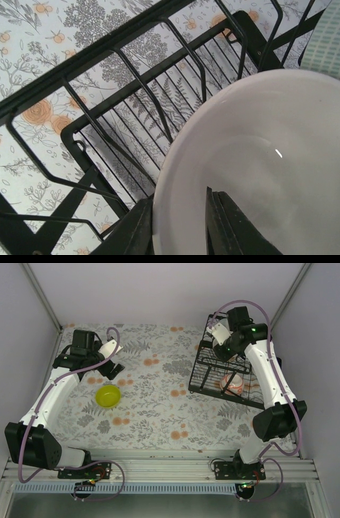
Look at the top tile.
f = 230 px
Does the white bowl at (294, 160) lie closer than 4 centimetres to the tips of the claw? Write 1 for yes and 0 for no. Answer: 0
